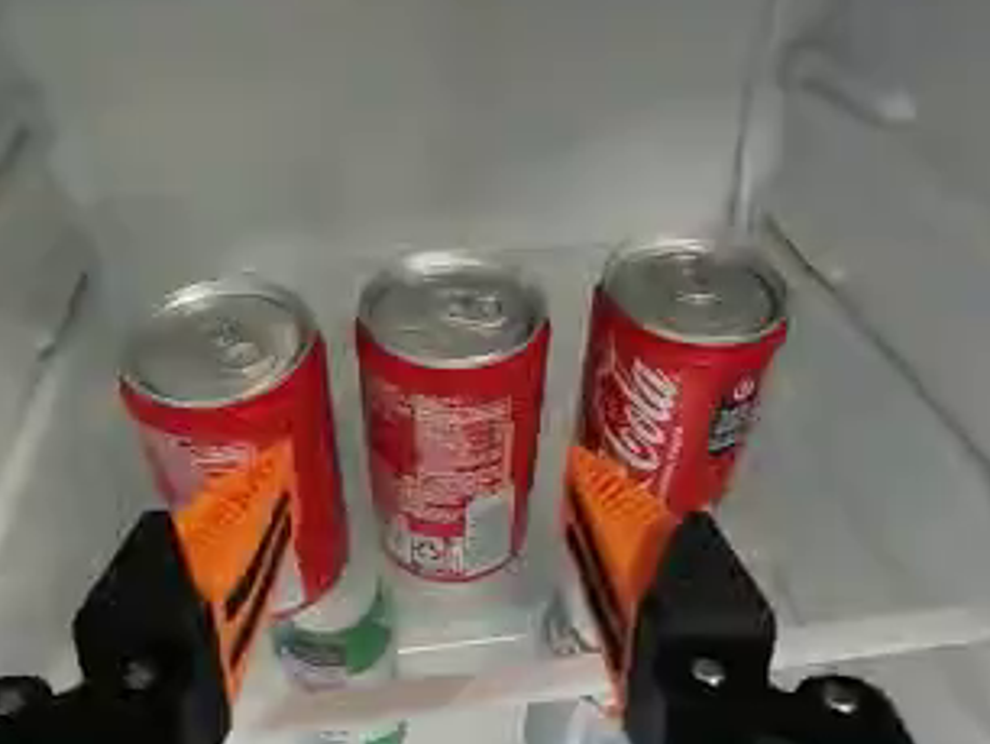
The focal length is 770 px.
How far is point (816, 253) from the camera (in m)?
0.40
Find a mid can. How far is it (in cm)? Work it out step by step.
Position in the image: (451, 422)
Endpoints: (363, 418), (541, 418)
Span in pixels = 541 - 363 = 178 px
Physical span: about 5.3 cm
Depth = focal length * physical span / span in pixels = 770 * 5.3 / 178 = 22.9 cm
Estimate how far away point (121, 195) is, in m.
0.41
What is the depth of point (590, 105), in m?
0.41
